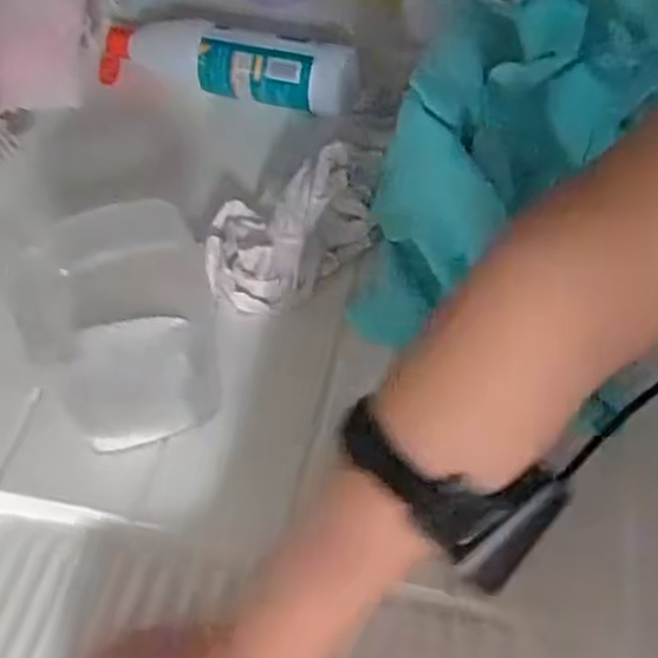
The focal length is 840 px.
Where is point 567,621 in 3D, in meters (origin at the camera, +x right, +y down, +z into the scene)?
(0.137, 0.168, 0.497)

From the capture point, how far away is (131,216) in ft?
1.71

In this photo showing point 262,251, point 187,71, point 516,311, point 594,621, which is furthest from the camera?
point 187,71

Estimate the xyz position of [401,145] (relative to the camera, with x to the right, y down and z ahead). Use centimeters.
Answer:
(5.1, -13.1, 59.2)

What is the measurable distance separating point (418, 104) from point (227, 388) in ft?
0.78

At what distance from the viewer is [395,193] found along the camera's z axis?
595 mm

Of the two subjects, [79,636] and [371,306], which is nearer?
[79,636]

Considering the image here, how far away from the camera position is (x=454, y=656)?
19.72 inches

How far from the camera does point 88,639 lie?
511 mm

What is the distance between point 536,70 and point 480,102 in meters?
0.05

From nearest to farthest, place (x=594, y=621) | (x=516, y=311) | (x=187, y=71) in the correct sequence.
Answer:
(x=516, y=311)
(x=594, y=621)
(x=187, y=71)

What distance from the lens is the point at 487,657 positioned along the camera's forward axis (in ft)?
1.63

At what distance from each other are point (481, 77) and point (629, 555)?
12.73 inches

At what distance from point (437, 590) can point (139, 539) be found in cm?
18.5

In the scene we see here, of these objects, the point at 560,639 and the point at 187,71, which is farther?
the point at 187,71

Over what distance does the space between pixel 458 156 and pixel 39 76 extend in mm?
291

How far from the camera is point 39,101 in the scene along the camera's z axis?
0.58 meters

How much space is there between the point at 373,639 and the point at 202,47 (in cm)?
47.8

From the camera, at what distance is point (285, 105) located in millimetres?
713

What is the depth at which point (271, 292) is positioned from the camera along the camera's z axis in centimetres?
59.2

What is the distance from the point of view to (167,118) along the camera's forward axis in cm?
74.5

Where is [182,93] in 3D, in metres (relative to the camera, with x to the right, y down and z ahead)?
(-0.130, -0.208, 0.727)
